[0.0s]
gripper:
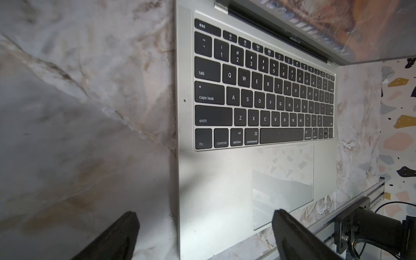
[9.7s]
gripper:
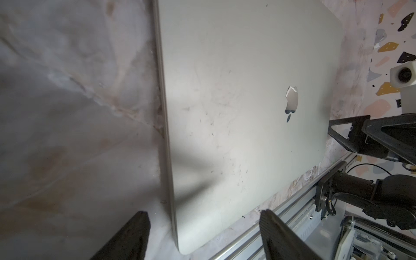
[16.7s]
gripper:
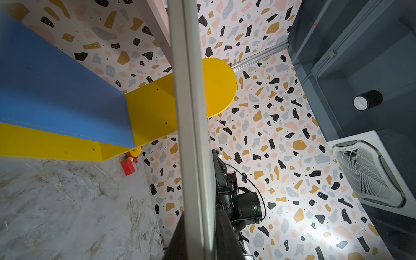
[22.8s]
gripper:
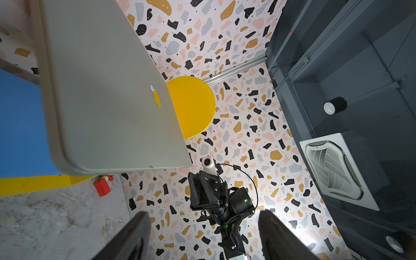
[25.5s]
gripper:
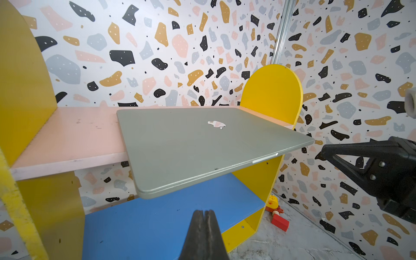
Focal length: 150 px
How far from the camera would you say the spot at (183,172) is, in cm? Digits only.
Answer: 13
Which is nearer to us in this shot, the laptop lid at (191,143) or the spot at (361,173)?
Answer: laptop lid at (191,143)
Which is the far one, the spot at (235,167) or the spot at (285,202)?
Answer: spot at (285,202)
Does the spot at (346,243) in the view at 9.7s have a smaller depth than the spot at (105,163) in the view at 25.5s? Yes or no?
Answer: no
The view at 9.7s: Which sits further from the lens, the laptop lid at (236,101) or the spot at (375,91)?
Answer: spot at (375,91)
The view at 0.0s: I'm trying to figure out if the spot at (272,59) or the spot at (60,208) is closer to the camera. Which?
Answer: spot at (60,208)
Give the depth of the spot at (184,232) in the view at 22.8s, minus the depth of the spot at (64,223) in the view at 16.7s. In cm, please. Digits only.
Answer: 39
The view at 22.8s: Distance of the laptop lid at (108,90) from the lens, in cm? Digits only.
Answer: 10
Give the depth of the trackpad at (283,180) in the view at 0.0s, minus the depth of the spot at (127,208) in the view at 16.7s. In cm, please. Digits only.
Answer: -36
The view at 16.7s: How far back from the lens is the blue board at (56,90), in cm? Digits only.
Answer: 30
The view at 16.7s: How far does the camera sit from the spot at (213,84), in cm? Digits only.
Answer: 47
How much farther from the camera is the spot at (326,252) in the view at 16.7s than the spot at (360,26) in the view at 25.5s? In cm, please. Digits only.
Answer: 13
